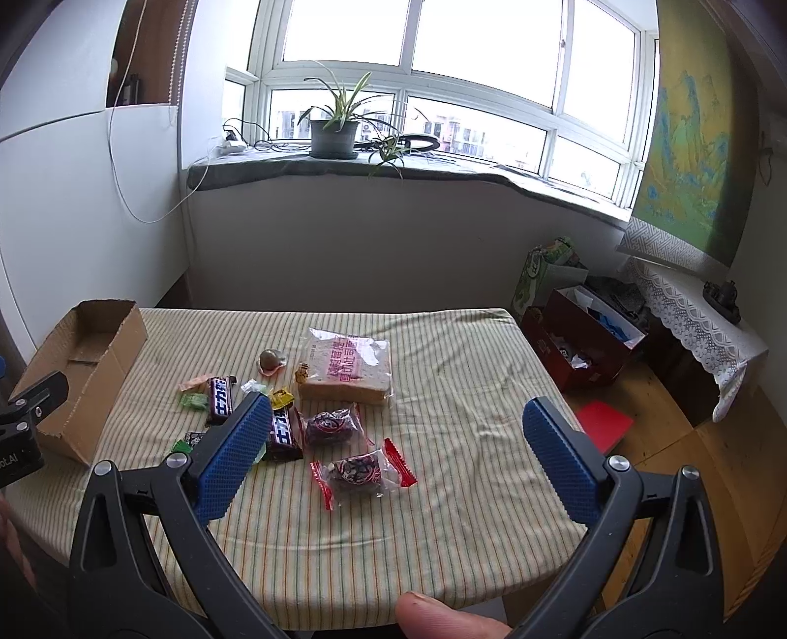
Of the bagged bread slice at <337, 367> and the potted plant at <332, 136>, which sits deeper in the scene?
The potted plant.

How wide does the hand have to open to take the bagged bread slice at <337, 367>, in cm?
10.7 cm.

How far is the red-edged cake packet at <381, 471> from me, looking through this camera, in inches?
9.5 in.

